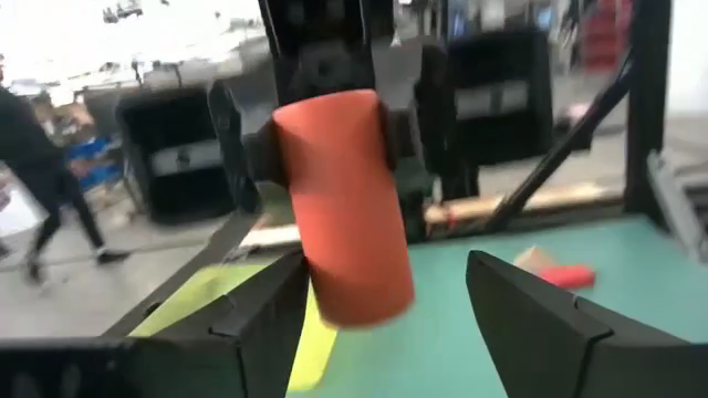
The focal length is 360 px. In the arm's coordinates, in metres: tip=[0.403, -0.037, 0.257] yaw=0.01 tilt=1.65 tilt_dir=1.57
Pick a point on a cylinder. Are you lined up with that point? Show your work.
Cylinder: pixel (343, 211)
Where the gripper would land if lowered vertically: (390, 264)
Error right in the picture ≈ -0.010 m
Error up in the picture ≈ -0.011 m, ignoring height (the point only appears above the landing spot because of the viewpoint)
Picture right, in the arm's axes = (cos(yaw), sin(yaw)) = (cos(0.01), sin(0.01)) = (1.000, 0.010)
Picture up, in the arm's axes = (-sin(yaw), cos(yaw)) = (-0.010, 1.000)
Move = error right × picture right + error up × picture up = -0.010 × (1.000, 0.010) + (-0.011) × (-0.010, 1.000) = (-0.010, -0.011) m
Goal = tip + move = (0.403, -0.037) + (-0.010, -0.011) = (0.393, -0.048) m
Length of the move = √((-0.010)² + (-0.011)²) = 0.015 m
Lined up (within 0.02 m)? 0.015 < 0.02, so yes
